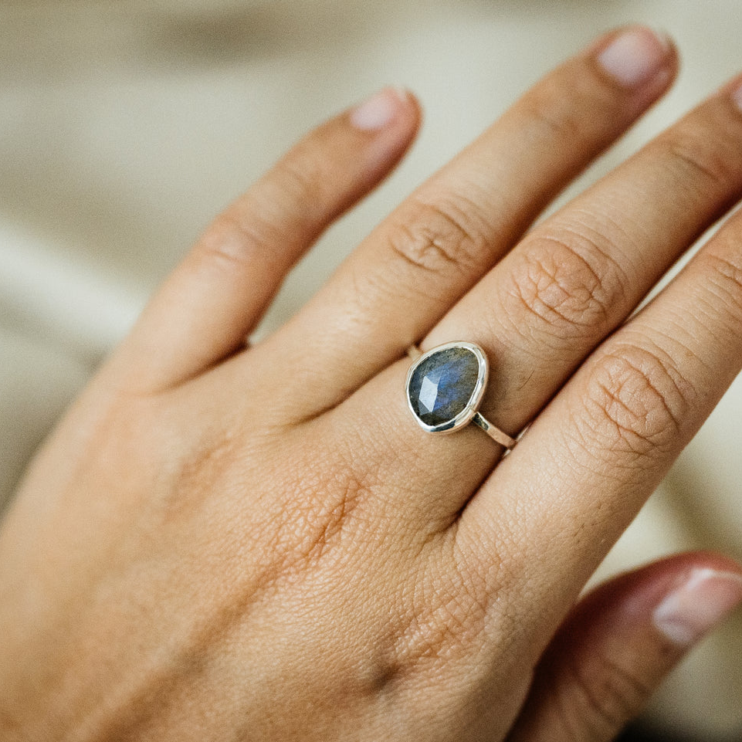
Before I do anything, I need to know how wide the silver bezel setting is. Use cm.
1 centimetre.

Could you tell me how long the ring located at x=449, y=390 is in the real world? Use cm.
2 centimetres.

